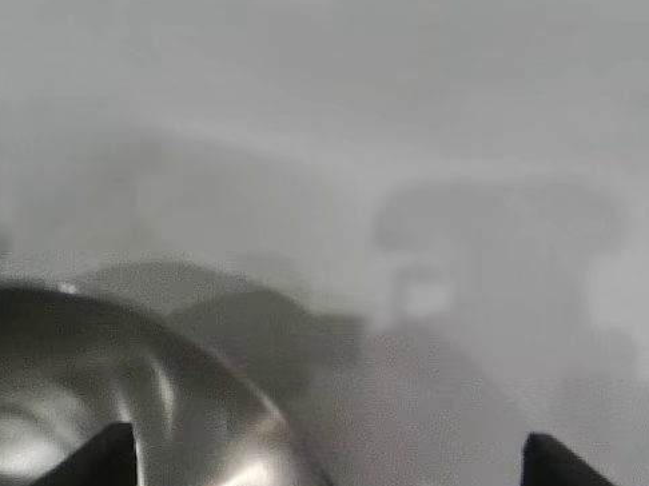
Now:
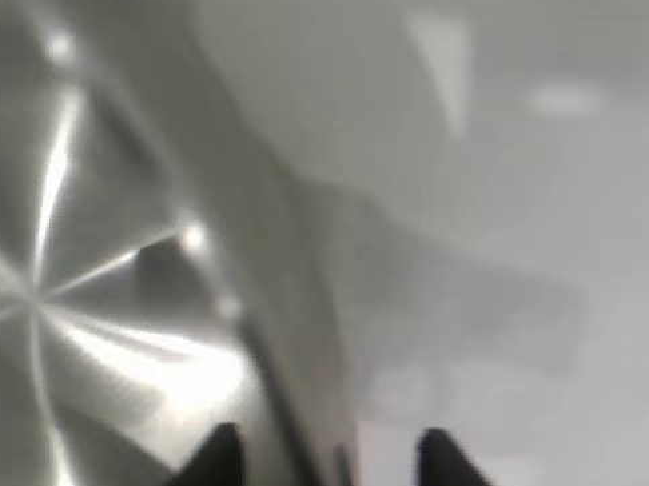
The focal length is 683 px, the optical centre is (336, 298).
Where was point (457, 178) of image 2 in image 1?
[432, 439]
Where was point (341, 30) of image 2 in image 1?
[372, 349]
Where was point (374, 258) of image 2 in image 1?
[378, 483]
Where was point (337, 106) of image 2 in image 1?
[365, 389]
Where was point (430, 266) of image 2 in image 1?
out of view
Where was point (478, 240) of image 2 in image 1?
[443, 479]
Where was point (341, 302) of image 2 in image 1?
out of view
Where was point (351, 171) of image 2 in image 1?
[369, 428]
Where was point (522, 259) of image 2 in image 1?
out of view
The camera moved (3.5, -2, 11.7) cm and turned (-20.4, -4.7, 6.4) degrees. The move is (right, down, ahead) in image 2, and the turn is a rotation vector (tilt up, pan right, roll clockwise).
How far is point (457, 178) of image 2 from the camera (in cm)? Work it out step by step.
Match in image 1: (432, 439)
Lens distortion: small
Corrected for the turn = (432, 439) rotated by (20.4, 4.7, -6.4) degrees = (491, 179)
Shift in x = 491 - 457 = 34 px
Pixels from centre = 491 - 336 = 155 px
Depth = (focal length · move right - pixels from centre · move ahead) / shift = (683 · 3.5 - 155 · 11.7) / 34 = (2390.5 - 1813.5) / 34 = 577 / 34 = 17.0 cm
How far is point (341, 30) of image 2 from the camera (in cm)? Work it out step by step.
Match in image 1: (372, 349)
Lens distortion: small
Corrected for the turn = (372, 349) rotated by (20.4, 4.7, -6.4) degrees = (423, 92)
Shift in x = 423 - 341 = 82 px
Pixels from centre = 423 - 336 = 87 px
Depth = (focal length · move right - pixels from centre · move ahead) / shift = (683 · 3.5 - 87 · 11.7) / 82 = (2390.5 - 1017.9) / 82 = 1372.6 / 82 = 16.7 cm
